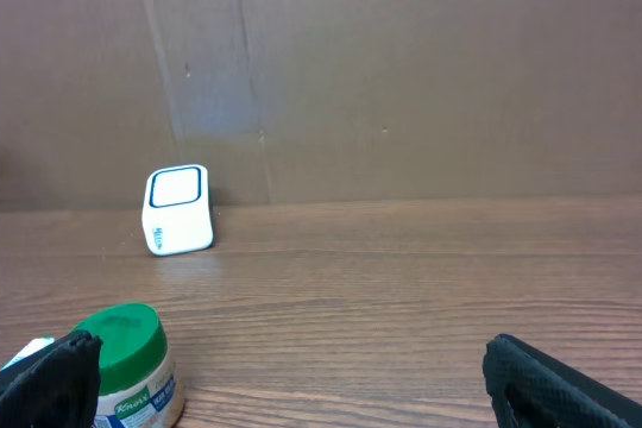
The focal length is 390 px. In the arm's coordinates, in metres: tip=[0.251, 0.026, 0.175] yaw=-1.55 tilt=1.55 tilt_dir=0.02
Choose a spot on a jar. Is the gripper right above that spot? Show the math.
Jar: pixel (140, 402)
Going straight down, the gripper lands: below the picture
Offset right in the picture ≈ -0.125 m
Offset up in the picture ≈ 0.107 m
Picture right, in the arm's axes = (cos(yaw), sin(yaw)) = (cos(-1.55), sin(-1.55)) = (0.021, -1.000)
Picture up, in the arm's axes = (-sin(yaw), cos(yaw)) = (1.000, 0.021)
Move = offset right · picture right + offset up · picture up = -0.125 · (0.021, -1.000) + 0.107 · (1.000, 0.021) = (0.104, 0.127) m
Target = tip + move = (0.251, 0.026) + (0.104, 0.127) = (0.355, 0.153) m
Distance to move = √(0.104² + 0.127²) = 0.164 m
Lined up (within 0.02 m)? 0.164 ≥ 0.02, so no
